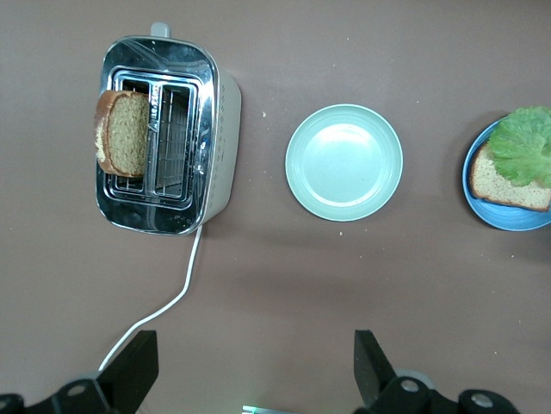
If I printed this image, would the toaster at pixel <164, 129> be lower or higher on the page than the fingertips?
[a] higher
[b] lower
[a]
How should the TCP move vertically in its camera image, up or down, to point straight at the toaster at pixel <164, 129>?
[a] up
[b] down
[a]
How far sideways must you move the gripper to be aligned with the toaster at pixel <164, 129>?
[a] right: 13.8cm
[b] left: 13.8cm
[b]
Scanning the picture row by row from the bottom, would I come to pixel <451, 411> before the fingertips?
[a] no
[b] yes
[b]
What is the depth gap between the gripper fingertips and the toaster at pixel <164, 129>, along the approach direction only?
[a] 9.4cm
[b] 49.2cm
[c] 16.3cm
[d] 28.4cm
[d]
